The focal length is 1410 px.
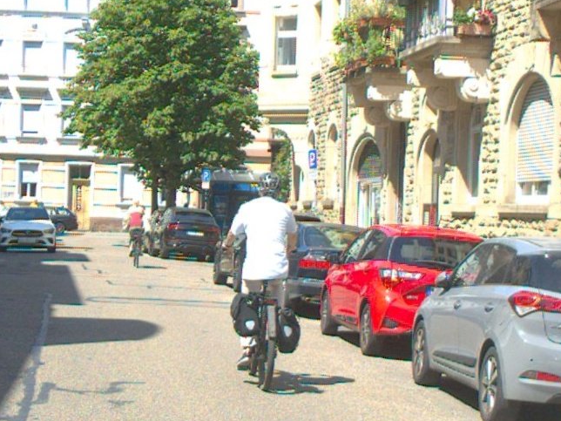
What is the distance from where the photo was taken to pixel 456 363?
1279 centimetres

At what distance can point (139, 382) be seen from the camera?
40.4 ft

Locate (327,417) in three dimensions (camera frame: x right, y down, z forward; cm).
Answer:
(34, 149, 1078)

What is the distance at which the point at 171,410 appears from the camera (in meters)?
10.8

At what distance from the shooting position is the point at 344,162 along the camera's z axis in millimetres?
38495

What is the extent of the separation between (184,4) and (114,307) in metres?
34.5

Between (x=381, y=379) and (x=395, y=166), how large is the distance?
19946 millimetres

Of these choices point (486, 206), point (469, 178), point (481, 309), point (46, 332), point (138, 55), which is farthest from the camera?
point (138, 55)

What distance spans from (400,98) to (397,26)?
151 cm

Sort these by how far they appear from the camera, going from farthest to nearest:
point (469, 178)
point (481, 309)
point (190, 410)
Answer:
point (469, 178), point (481, 309), point (190, 410)

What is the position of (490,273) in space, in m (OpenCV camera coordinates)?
(1.79, 0.51, 12.47)

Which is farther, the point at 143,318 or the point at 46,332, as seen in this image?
the point at 143,318

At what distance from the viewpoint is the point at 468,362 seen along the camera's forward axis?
12230mm

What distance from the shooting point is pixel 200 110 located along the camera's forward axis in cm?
5481

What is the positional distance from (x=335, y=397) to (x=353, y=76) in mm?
21347

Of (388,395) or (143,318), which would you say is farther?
(143,318)

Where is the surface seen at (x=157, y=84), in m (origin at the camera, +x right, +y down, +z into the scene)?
(-5.01, -4.88, 57.03)

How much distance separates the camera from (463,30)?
25.9 m

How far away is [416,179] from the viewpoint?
103ft

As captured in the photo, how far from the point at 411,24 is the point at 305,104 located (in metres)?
16.2

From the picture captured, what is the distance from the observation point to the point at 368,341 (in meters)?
16.7

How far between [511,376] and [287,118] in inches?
1338

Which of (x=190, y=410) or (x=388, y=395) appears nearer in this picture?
(x=190, y=410)
